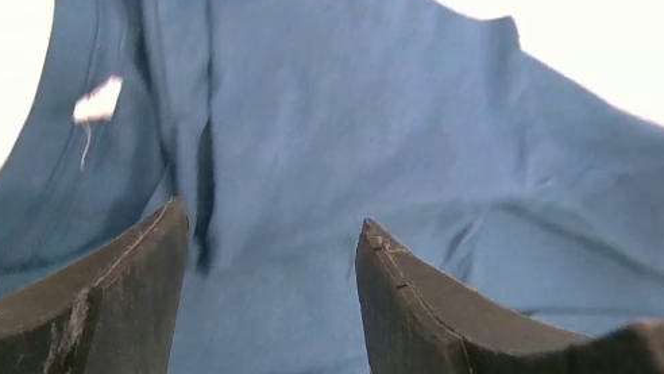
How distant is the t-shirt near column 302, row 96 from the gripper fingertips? Around 11.4 cm, I'd say.
